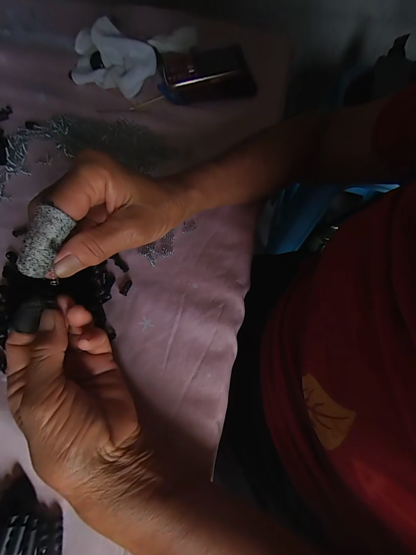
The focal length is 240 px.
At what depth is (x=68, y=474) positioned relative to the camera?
14.4 cm

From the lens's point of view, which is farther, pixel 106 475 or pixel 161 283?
pixel 161 283

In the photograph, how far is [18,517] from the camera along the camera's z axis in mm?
183

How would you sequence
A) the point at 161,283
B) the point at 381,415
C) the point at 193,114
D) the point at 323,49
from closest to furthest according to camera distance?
the point at 381,415
the point at 161,283
the point at 193,114
the point at 323,49

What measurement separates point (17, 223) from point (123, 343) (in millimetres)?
203

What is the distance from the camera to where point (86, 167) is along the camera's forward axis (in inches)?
6.40

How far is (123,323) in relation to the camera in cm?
25.0

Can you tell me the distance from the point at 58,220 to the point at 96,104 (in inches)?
12.59

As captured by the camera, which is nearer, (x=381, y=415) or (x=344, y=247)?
(x=381, y=415)

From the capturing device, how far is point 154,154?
33.5 cm

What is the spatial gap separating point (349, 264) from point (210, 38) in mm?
502

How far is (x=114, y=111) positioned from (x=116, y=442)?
1.363ft

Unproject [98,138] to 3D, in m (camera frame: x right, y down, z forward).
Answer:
(-0.154, -0.195, 0.341)

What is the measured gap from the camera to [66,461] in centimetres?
14.4

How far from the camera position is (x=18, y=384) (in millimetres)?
174

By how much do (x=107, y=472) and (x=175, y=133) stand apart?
390 mm

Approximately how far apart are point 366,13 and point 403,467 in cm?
85.7

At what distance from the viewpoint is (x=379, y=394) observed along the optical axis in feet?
0.51

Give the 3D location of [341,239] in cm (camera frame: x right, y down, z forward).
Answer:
(12.6, -3.7, 23.2)

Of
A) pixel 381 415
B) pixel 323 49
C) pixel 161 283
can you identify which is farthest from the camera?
pixel 323 49

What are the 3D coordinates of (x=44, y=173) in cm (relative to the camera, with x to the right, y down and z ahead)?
(-21.7, -13.8, 32.3)

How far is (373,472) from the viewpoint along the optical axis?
14.3cm

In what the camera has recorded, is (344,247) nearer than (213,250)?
Yes
